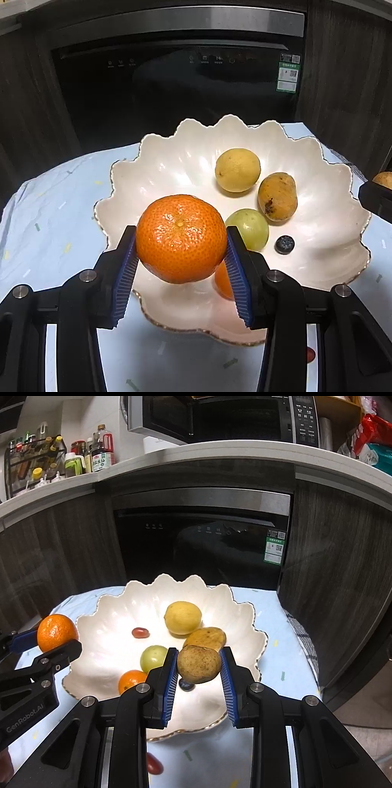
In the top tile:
Looking at the yellow lemon at pixel (238, 170), how wide is it?
1: 2.1 cm 2: 9.2 cm 3: 5.6 cm 4: 3.4 cm
3: 5.6 cm
depth from camera for the green round fruit at pixel (250, 228)
1: 3.5 cm 2: 11.6 cm 3: 6.4 cm 4: 21.0 cm
4: 21.0 cm
What's the depth to the brownish-yellow mango at pixel (277, 197)?
1: 24.2 cm 2: 56.8 cm 3: 37.1 cm 4: 15.8 cm
1: 24.2 cm
